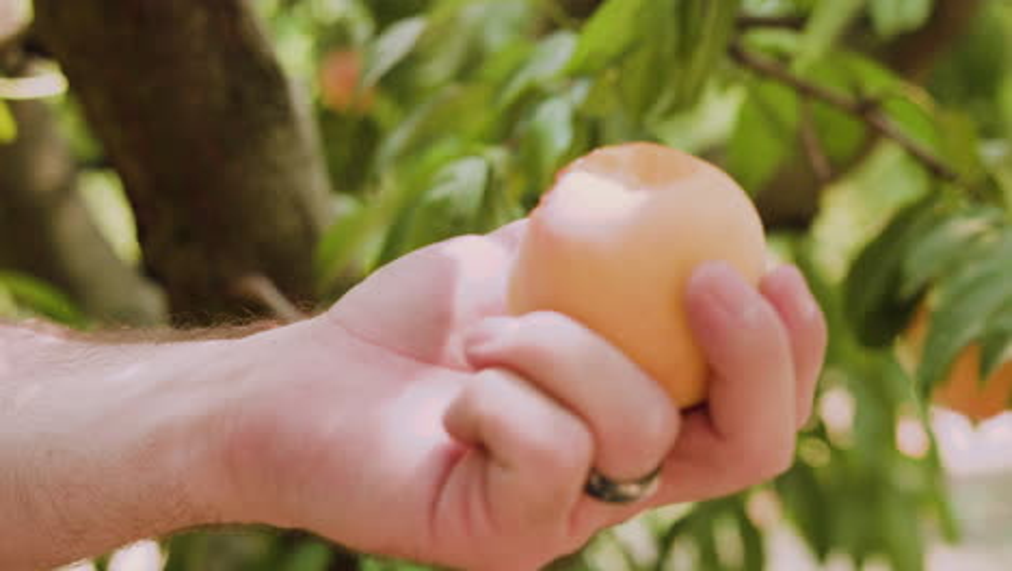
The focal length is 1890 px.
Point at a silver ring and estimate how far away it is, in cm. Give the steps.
Position in the image: (621, 489)
Endpoints: (584, 489), (658, 485)
Apparent size = sqrt((658 - 584)^2 + (489 - 485)^2) = 74 px
Actual size: about 1.9 cm
Depth = focal length * actual size / apparent size = 1890 * 1.9 / 74 = 48.5 cm
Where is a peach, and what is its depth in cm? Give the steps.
Position in the image: (636, 254)
Endpoints: (513, 312), (736, 184)
Apparent size = sqrt((736 - 513)^2 + (312 - 184)^2) = 257 px
Actual size: about 7.0 cm
Depth = focal length * actual size / apparent size = 1890 * 7.0 / 257 = 51.5 cm
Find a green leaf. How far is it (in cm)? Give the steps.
Position in the image: (885, 277)
Endpoints: (861, 340), (922, 200)
Apparent size = sqrt((922 - 861)^2 + (340 - 200)^2) = 153 px
Actual size: about 6.1 cm
Depth = focal length * actual size / apparent size = 1890 * 6.1 / 153 = 75.4 cm
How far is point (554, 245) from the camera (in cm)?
51.9
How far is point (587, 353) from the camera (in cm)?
48.3
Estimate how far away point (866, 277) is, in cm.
76.2
